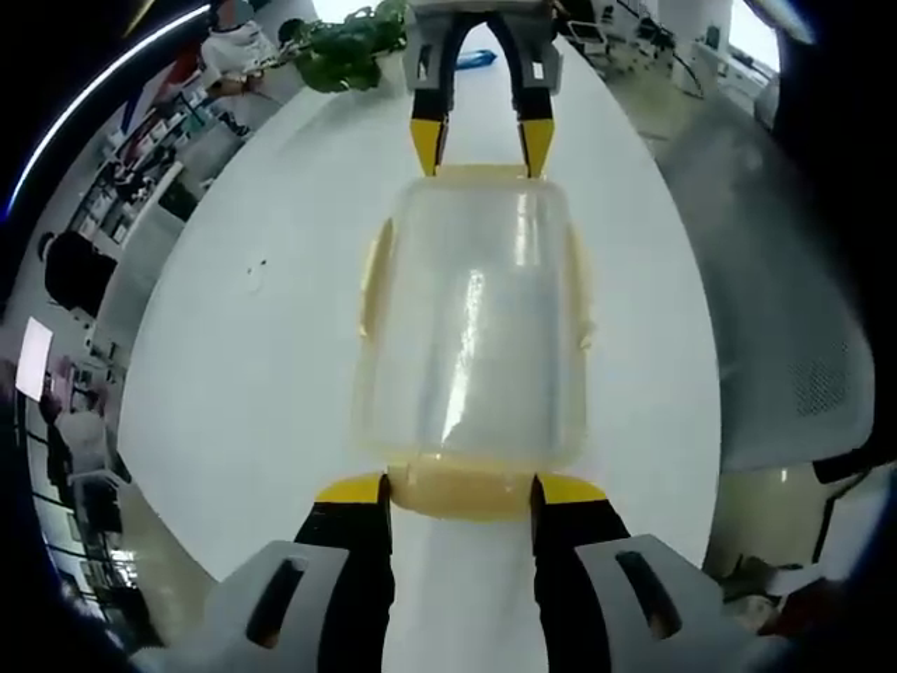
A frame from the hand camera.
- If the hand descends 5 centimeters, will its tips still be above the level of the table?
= Yep
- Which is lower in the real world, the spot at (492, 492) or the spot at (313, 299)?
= spot at (313, 299)
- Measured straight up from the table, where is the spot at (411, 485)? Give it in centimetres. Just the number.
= 13
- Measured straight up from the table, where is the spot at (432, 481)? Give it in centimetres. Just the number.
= 13
